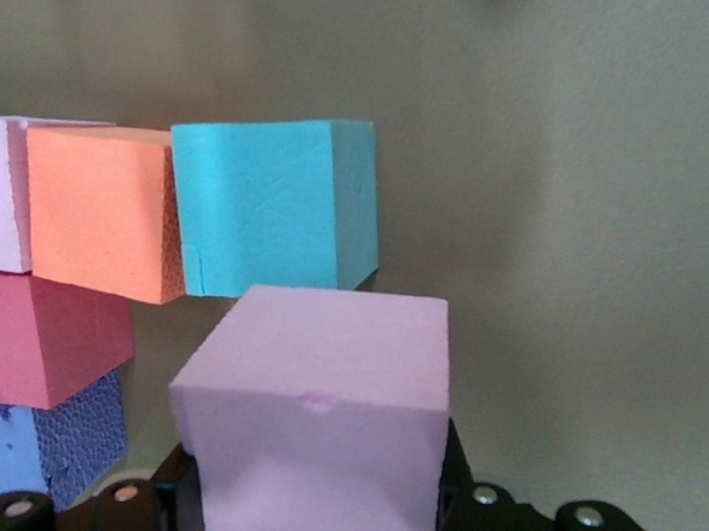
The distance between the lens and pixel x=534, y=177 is 21.3 centimetres.
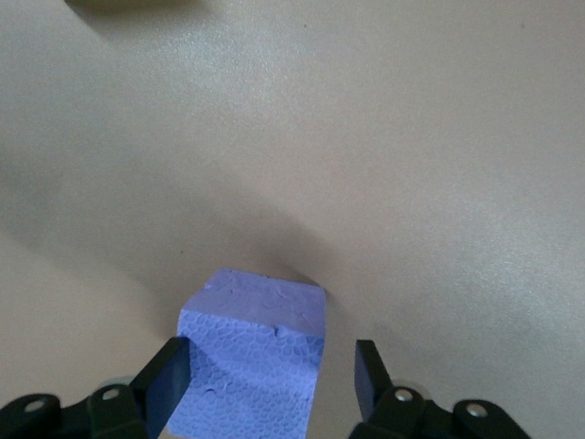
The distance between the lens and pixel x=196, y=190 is 20.0 centimetres.
